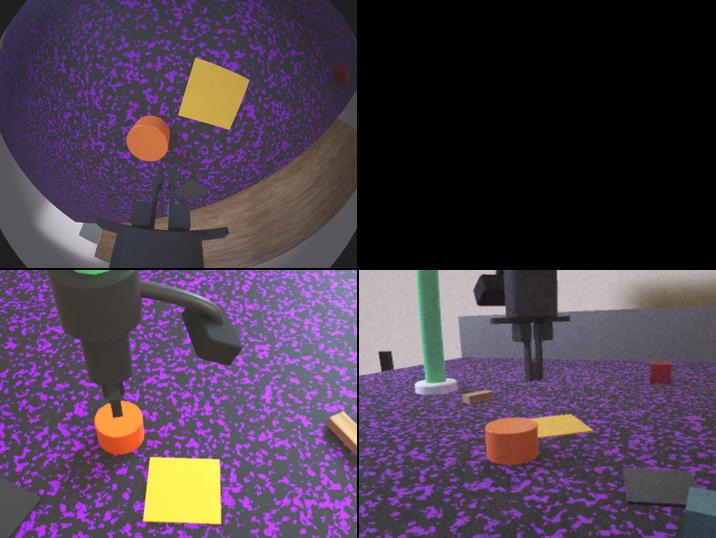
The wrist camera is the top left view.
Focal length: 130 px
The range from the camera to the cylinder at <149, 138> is 159 mm.
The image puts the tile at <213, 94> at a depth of 163 mm.
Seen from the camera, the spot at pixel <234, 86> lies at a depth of 156 mm.
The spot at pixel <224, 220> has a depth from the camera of 436 mm.
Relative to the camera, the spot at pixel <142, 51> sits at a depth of 137 mm.
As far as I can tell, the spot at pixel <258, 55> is 133 mm from the camera.
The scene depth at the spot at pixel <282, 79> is 145 mm.
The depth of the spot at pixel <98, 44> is 125 mm.
